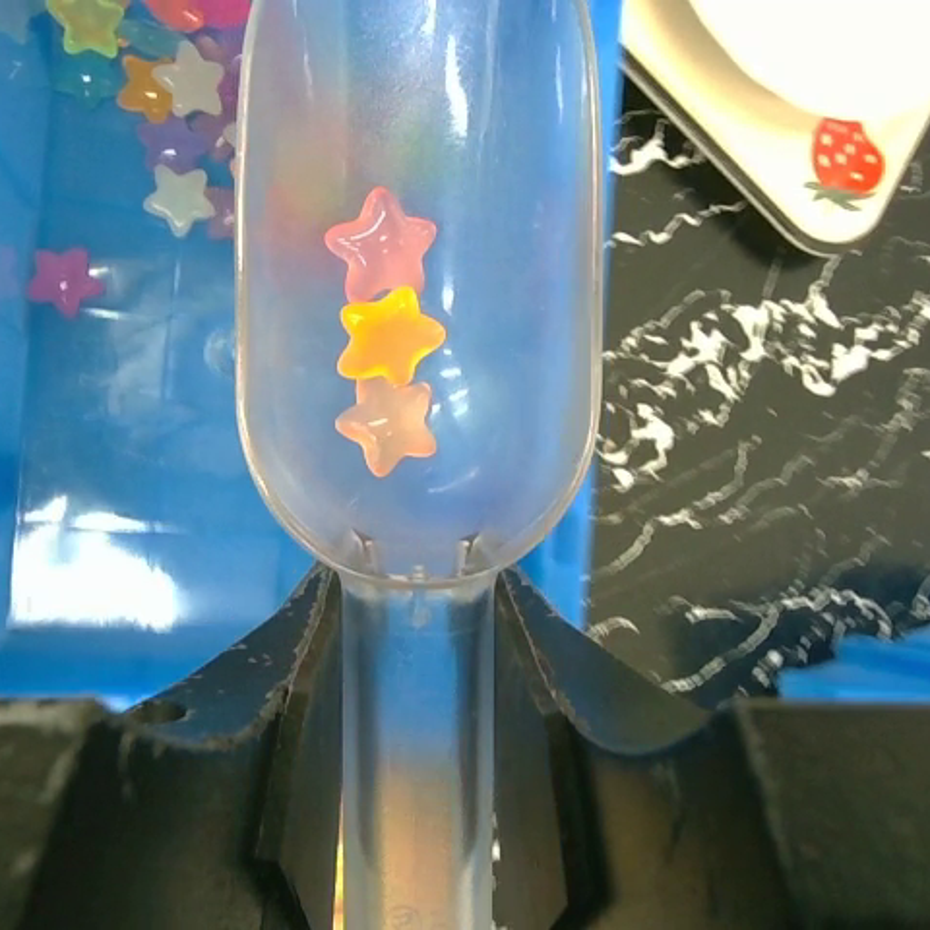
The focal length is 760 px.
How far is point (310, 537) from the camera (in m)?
0.119
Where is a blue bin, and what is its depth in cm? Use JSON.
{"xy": [35, 518], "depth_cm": 24.5}
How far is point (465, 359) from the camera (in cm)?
12.4
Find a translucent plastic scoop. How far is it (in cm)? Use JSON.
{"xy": [417, 237], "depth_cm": 12.2}
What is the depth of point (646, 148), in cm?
36.9
